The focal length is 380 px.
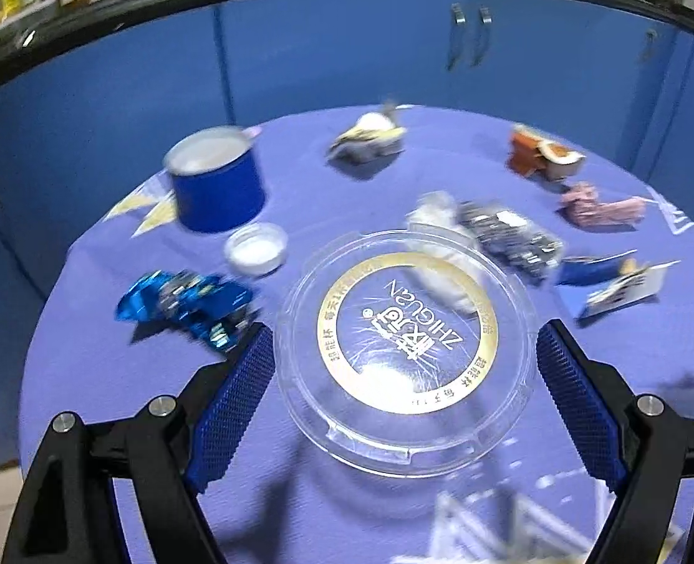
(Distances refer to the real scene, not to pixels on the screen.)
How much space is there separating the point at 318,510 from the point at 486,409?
0.097 metres

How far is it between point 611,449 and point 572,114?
3.087ft

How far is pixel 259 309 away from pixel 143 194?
18.6 centimetres

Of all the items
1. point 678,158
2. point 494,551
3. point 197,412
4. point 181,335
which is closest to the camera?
point 197,412

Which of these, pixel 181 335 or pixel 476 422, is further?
pixel 181 335

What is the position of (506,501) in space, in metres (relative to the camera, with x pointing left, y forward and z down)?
(-0.068, 0.147, 0.106)

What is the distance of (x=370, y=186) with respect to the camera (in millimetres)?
311

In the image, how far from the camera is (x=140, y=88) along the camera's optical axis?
0.352m

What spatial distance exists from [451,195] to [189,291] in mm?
213

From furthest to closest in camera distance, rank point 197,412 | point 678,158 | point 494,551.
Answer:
point 678,158
point 494,551
point 197,412

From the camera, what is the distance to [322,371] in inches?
4.64

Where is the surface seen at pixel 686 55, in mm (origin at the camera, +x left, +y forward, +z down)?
(-1148, 752, -752)

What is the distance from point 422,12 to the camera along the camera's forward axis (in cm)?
43.3

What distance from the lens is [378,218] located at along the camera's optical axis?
28.3 cm

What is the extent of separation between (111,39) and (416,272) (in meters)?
0.413

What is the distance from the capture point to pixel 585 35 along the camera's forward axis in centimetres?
58.2

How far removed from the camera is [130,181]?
42.1 cm

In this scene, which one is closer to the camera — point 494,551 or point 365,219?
point 494,551

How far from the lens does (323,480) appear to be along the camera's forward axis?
163 millimetres

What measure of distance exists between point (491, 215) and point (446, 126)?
19.2cm

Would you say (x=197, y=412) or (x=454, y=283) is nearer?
(x=197, y=412)

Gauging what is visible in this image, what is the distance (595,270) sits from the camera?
21.9 cm

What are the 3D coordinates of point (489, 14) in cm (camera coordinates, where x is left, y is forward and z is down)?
(-21.4, 47.1, -42.2)
